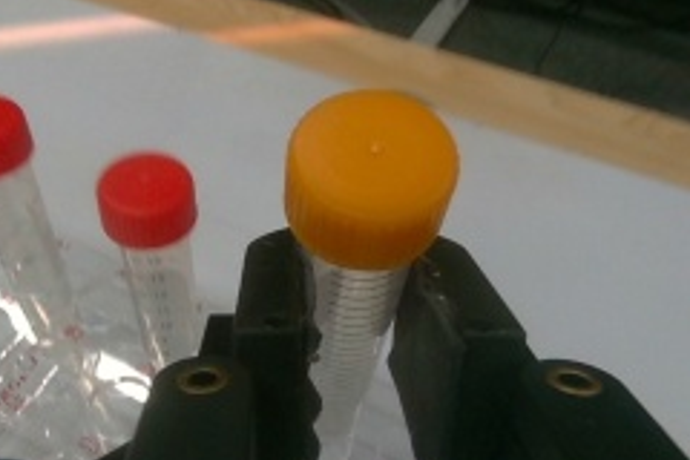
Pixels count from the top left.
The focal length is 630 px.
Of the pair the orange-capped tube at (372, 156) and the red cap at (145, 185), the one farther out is the red cap.
